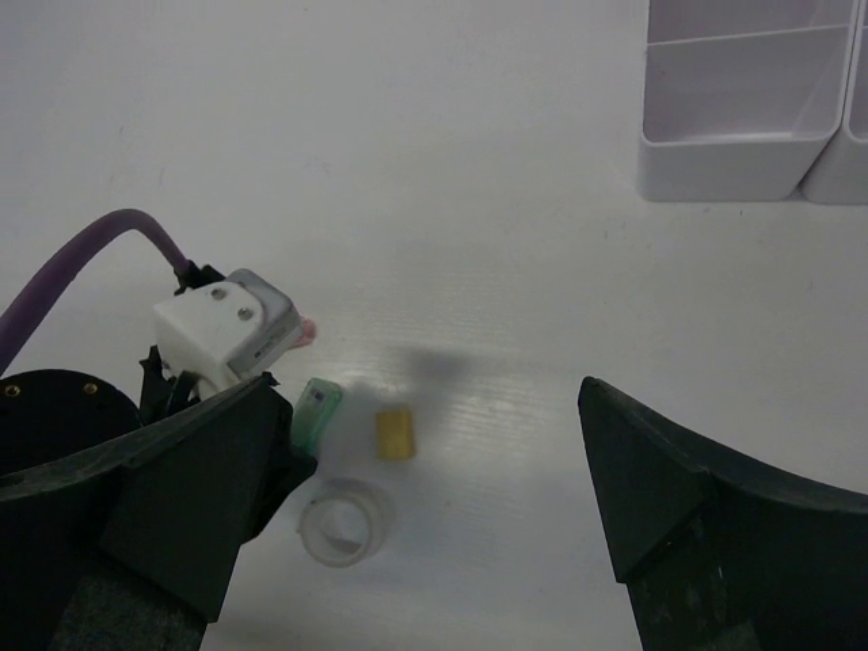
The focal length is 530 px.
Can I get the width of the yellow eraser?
Roughly 0.024 metres.
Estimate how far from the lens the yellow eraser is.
Roughly 0.353 metres.
